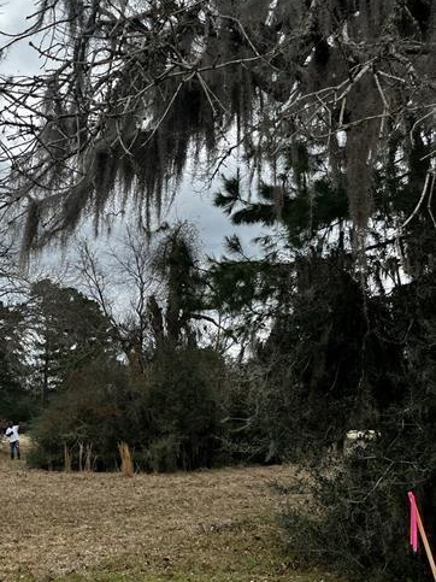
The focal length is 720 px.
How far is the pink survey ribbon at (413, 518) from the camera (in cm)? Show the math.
Edges: (411, 491), (414, 552)
Actual size ≈ 27.5 cm
Size in the image = √((414 - 411)² + (552 - 491)²) = 61 px
Depth = focal length × actual size / size in the image = 720 × 27.5 / 61 = 324.6 cm
